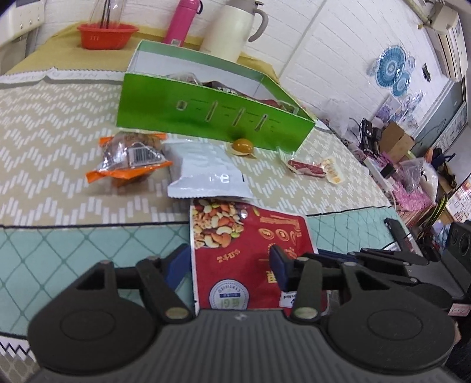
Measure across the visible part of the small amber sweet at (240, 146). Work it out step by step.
Physical span ≈ 2.8 cm
Edges: (232, 146), (253, 146)
Span in the image = 253 - 232 = 21 px
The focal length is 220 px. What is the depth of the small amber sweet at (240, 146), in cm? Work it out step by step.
Distance from the camera = focal length × physical span / span in the image = 220 × 2.8 / 21 = 29.3 cm
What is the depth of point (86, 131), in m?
0.192
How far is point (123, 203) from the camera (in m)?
0.164
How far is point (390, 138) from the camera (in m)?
1.298
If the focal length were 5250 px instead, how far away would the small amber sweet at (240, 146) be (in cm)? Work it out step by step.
Distance from the camera = focal length × physical span / span in the image = 5250 × 2.8 / 21 = 700.0 cm
